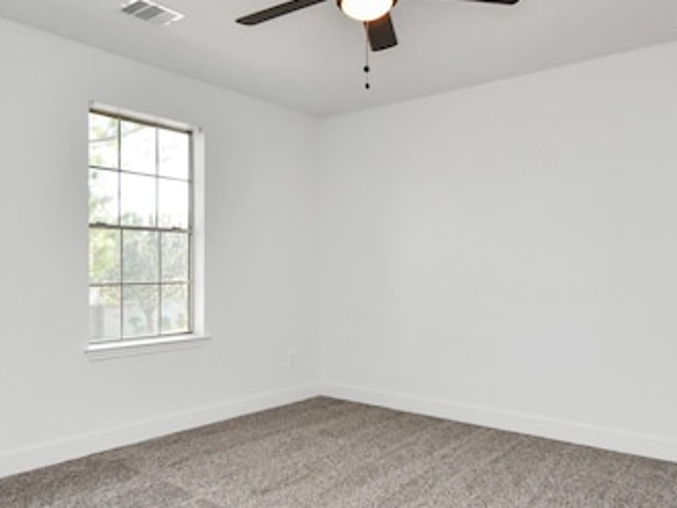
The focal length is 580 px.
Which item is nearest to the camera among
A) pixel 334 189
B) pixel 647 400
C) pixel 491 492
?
pixel 491 492

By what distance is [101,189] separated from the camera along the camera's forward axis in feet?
13.0

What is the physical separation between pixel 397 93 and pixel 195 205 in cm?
190

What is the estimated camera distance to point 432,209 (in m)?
4.94

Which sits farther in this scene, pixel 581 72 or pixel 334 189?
pixel 334 189

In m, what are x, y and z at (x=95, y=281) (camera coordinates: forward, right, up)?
(3.92, -1.68, -0.19)

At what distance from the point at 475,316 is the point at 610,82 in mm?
1930

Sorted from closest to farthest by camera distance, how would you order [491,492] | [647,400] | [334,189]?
[491,492], [647,400], [334,189]

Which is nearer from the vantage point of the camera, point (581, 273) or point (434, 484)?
point (434, 484)

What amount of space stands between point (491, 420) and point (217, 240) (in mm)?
2577

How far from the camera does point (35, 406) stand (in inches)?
137

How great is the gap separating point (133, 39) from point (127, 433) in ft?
8.60

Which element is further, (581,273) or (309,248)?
(309,248)

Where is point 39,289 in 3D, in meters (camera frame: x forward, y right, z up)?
(3.54, -1.87, -0.23)

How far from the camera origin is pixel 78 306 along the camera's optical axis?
3.74 metres

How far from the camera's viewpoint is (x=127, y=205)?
4.14 metres

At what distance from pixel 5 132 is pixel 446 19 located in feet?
8.77

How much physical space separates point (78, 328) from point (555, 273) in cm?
335

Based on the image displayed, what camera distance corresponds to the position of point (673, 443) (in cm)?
380

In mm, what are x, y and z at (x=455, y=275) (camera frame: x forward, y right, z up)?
(4812, 944, -181)

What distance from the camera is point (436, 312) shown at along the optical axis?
16.1 ft

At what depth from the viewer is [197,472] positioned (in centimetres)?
342

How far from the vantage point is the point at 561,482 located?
338cm
